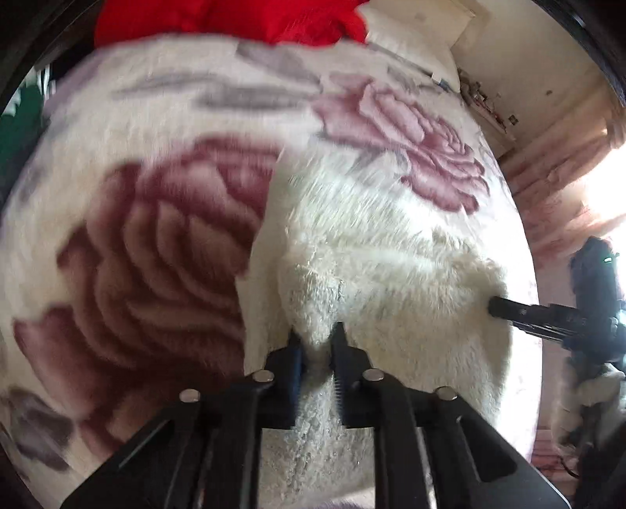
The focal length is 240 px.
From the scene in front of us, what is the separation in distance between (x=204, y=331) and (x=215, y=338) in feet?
0.038

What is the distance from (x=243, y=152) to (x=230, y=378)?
257mm

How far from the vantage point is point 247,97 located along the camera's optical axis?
30.9 cm

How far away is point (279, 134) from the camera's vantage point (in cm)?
30.0

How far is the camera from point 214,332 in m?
0.196

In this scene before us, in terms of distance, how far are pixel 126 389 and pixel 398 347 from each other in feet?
0.805

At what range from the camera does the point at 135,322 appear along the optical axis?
0.550 ft

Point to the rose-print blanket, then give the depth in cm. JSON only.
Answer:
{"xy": [148, 242], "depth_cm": 19.5}

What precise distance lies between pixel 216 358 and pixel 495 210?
28.24 inches

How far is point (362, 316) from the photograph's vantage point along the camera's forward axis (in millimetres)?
172

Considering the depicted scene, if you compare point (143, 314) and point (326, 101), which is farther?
point (326, 101)

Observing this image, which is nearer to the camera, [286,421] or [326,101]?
[286,421]

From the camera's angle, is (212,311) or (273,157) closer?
(212,311)

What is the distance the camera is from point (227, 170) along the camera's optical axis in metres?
0.251

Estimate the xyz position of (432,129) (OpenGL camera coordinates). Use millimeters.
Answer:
(314, 357, -494)

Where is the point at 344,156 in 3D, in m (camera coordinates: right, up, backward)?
(0.047, 0.166, -0.331)

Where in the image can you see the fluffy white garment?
(391, 274)

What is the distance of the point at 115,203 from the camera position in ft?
0.623

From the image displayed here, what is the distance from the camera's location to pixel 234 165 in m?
0.257
